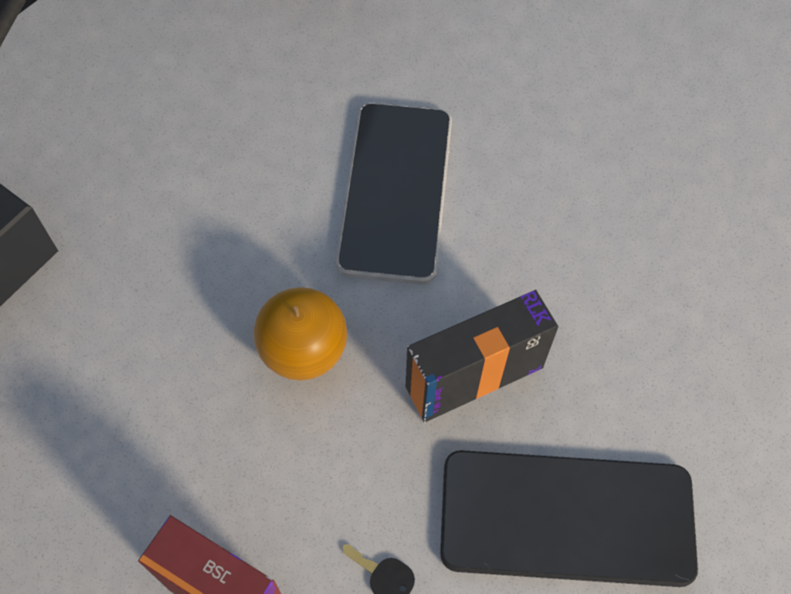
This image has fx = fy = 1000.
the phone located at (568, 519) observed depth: 24.1 inches.
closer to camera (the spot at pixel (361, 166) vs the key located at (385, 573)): The key located at (385, 573).
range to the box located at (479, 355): 23.4 inches.
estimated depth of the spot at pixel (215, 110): 29.7 inches.
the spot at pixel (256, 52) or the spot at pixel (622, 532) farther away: The spot at pixel (256, 52).
